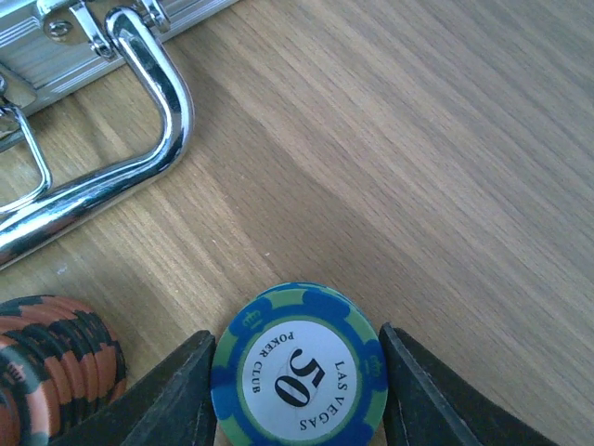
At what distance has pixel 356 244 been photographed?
0.337 ft

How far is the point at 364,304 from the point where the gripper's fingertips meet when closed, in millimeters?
21

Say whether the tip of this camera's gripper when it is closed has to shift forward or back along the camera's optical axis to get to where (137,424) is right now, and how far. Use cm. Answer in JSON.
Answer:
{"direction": "back", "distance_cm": 4.2}

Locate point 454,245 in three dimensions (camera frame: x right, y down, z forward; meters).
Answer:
(0.044, 0.006, 0.102)

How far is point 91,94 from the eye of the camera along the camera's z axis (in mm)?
112

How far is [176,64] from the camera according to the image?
11.3 cm

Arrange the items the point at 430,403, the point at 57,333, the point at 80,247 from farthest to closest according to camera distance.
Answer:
1. the point at 80,247
2. the point at 57,333
3. the point at 430,403

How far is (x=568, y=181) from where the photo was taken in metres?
0.105

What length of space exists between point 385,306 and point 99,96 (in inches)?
4.19

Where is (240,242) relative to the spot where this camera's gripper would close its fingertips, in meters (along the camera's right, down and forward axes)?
(-0.017, -0.028, 0.008)

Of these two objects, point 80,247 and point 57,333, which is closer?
point 57,333

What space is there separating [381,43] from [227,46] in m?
0.049

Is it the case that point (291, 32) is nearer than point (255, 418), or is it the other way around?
point (255, 418)

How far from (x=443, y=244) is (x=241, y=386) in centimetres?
6.5

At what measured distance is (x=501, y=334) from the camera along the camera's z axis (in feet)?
0.321

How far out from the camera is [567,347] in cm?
9.7

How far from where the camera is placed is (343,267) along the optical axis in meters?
0.102

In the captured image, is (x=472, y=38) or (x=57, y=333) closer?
(x=57, y=333)

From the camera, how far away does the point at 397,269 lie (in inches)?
3.99

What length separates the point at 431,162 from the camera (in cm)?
10.7

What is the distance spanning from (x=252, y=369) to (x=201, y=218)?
0.148ft

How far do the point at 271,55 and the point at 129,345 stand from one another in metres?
0.095

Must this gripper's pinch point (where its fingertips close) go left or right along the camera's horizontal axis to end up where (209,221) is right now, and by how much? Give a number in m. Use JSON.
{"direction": "left", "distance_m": 0.026}

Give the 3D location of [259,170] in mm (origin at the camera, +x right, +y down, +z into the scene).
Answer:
(-11, -16, 107)

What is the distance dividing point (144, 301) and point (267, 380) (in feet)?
0.143

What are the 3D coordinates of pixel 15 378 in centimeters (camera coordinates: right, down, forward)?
(-5.6, 3.0, 7.1)

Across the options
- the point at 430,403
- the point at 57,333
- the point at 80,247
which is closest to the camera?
the point at 430,403
